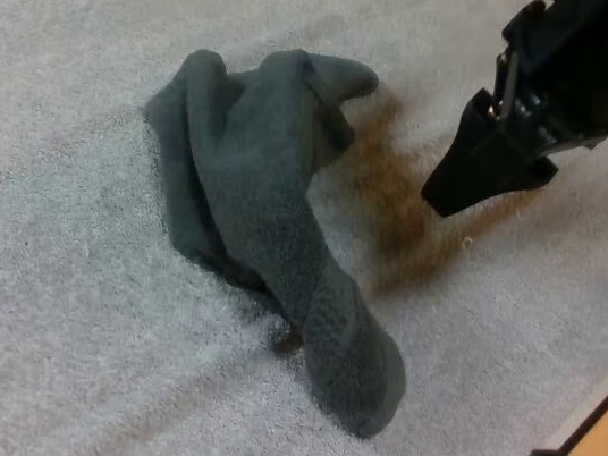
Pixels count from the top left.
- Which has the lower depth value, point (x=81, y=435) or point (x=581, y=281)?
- point (x=81, y=435)
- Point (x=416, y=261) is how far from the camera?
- 406 mm
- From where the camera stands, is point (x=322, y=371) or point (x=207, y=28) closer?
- point (x=322, y=371)
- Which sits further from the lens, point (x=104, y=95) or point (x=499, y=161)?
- point (x=104, y=95)
